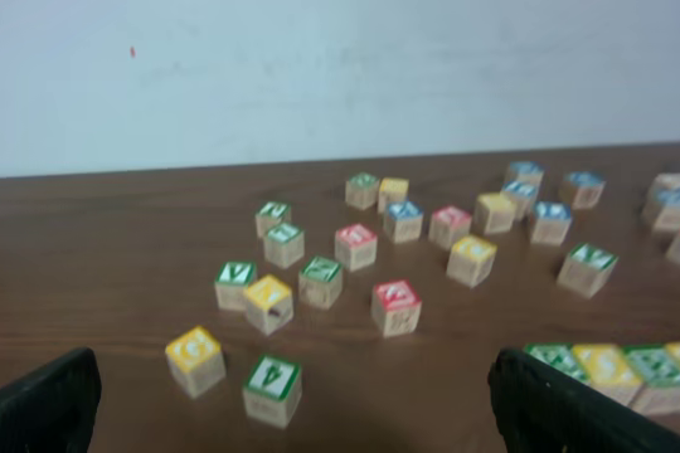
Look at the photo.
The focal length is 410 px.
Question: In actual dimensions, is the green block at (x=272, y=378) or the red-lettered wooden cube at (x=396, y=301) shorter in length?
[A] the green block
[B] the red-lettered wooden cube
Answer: A

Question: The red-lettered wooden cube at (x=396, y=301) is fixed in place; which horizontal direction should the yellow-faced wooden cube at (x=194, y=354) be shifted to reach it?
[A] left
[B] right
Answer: B

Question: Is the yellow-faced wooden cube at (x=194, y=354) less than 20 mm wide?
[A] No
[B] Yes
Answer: A

